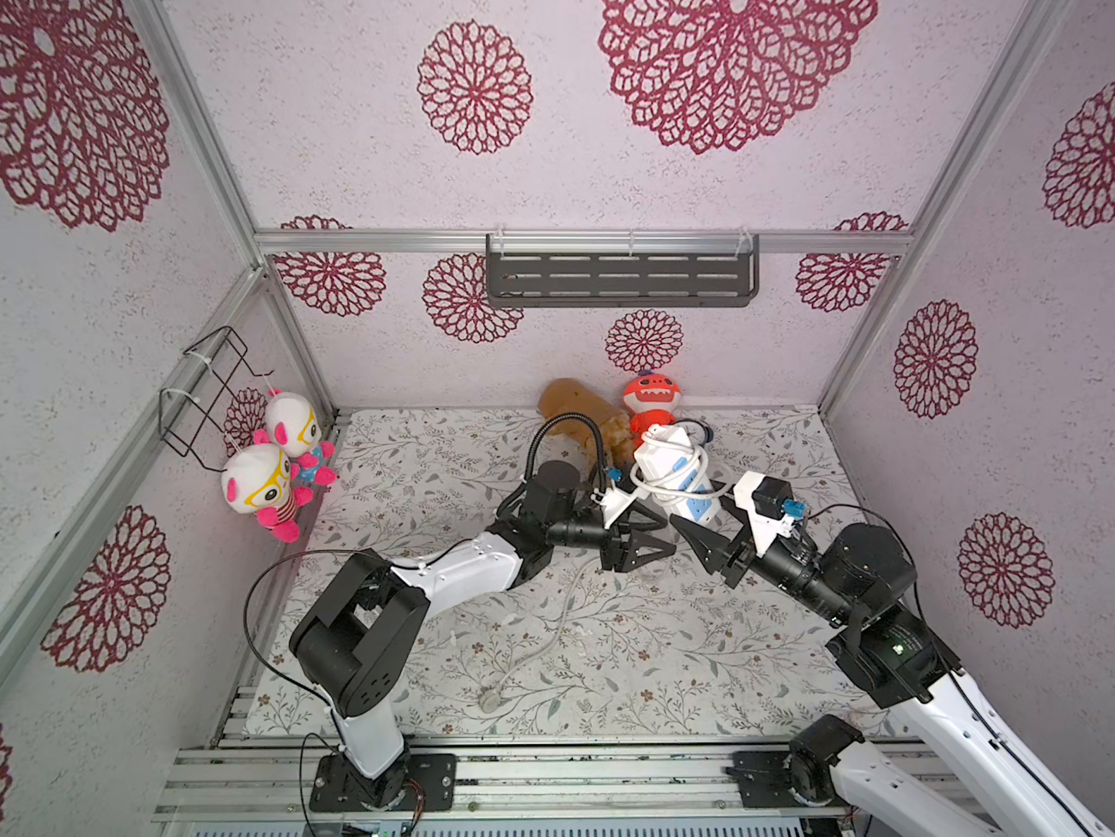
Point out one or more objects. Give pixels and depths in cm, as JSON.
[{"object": "aluminium base rail", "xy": [684, 786], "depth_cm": 76.7}, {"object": "black wire basket", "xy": [217, 361], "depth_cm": 82.0}, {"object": "white plush red striped shirt", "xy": [257, 480], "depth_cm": 86.4}, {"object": "white plush blue dotted shirt", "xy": [293, 428], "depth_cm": 94.4}]
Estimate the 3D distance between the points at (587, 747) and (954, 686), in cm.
51.1
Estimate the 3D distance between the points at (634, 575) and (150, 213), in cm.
93.2
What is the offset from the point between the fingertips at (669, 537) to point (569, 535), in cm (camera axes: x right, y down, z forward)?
-14.8, -0.9, -3.9
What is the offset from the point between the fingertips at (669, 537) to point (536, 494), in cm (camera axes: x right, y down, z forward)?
-19.1, -7.0, -9.6
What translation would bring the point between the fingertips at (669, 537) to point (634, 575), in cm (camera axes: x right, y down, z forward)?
-2.0, 10.1, 20.5
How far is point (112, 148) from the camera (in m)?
0.664
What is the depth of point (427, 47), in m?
0.742
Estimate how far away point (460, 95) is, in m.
0.786
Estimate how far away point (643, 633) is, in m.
0.902
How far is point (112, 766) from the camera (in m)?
0.672
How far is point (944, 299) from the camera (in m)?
0.913
